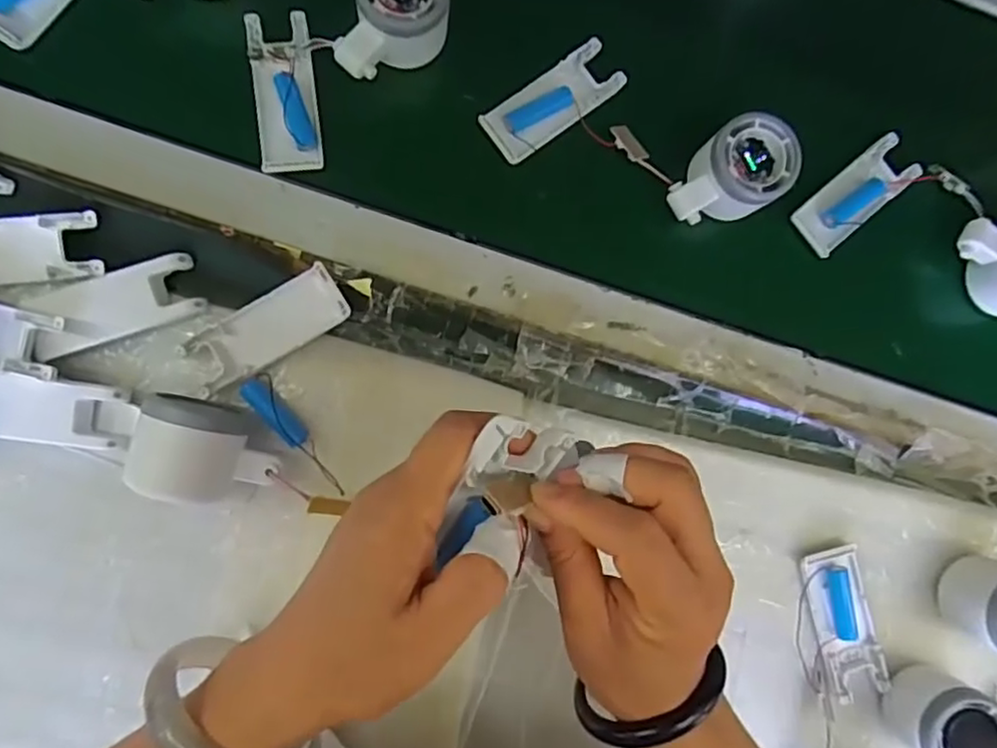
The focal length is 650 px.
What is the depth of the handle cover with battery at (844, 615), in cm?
45.4
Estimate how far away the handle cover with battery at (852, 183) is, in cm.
48.0
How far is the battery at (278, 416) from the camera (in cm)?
40.5
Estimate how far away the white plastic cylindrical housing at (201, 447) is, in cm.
38.4
